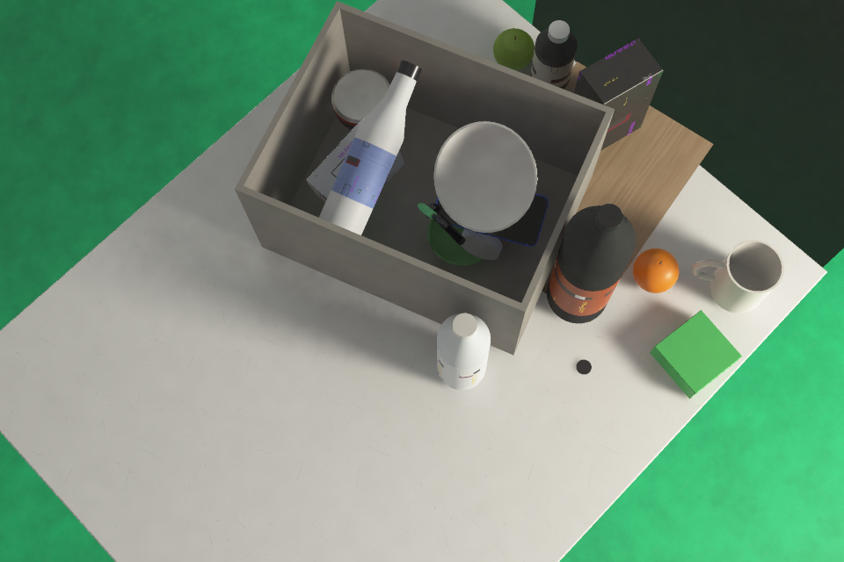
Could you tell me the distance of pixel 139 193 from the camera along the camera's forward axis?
7.862ft

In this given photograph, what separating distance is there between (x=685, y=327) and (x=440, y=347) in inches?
14.37

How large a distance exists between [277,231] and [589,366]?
47.4 centimetres

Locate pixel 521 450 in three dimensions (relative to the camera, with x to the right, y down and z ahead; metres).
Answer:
(0.137, 0.234, 1.475)

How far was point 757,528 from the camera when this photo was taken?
2151mm

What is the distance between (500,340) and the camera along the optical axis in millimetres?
1473

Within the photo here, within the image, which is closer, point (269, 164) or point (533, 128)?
point (269, 164)

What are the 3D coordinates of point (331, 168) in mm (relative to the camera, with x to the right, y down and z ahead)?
(-121, -152, 1441)

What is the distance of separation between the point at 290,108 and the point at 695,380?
2.164 ft

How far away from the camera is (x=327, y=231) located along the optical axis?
4.450 ft

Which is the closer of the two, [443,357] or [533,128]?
[443,357]

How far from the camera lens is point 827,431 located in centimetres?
220.7

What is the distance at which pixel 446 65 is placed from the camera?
145.9 centimetres

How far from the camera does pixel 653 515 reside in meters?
2.16

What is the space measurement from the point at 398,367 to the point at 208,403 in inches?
10.66

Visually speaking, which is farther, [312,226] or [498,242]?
[498,242]

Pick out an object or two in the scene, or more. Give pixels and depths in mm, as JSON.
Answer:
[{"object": "can", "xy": [358, 95], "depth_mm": 1491}, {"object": "bottle", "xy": [462, 350], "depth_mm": 1337}]

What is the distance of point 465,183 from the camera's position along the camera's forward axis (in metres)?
1.45
